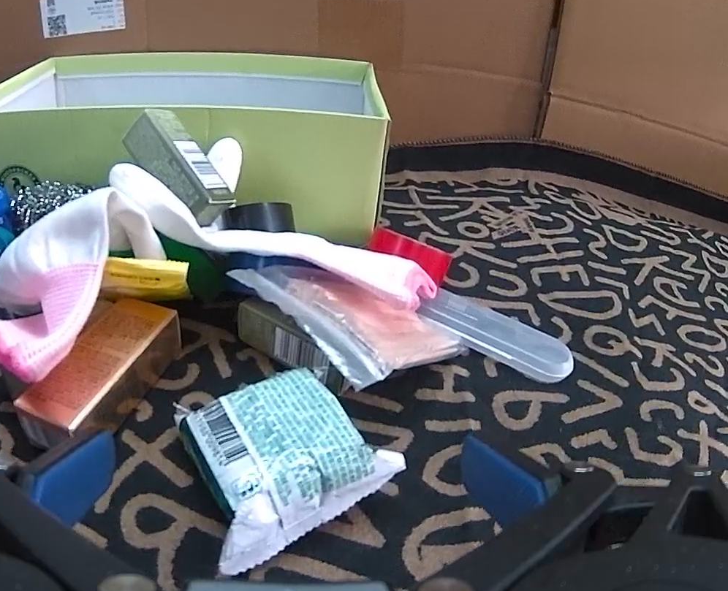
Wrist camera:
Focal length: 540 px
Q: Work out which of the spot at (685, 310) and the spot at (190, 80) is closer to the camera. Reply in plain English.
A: In the comparison between the spot at (685, 310) and the spot at (190, 80), the closer to the camera is the spot at (685, 310).
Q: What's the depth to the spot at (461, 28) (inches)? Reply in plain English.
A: The distance between the lens and the spot at (461, 28) is 15.9 inches.
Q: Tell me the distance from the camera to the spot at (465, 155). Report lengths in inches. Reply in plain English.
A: The spot at (465, 155) lies at roughly 18.1 inches from the camera.
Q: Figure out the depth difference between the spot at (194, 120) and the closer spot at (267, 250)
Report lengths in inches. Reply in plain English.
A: The spot at (194, 120) is more remote from the camera than the spot at (267, 250) by 2.0 inches.
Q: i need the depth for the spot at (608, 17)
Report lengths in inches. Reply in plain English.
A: The distance between the camera and the spot at (608, 17) comes out to 15.2 inches.
